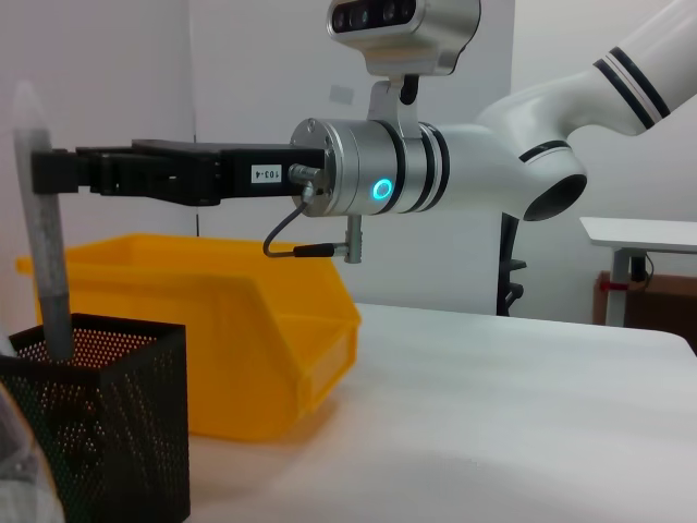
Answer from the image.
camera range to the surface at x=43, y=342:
351 mm.
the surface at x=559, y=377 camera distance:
595 mm.
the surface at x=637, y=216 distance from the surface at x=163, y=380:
2465 mm.
